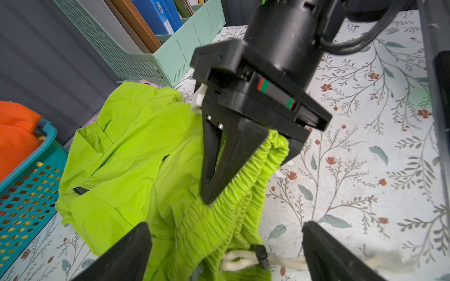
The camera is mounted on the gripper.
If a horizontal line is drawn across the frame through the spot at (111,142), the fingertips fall below it.
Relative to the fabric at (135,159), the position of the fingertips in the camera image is lower.
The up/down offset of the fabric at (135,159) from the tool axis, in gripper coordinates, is 0.075 m down.
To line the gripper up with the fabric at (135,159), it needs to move 0.167 m left.
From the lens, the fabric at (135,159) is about 0.293 m away.
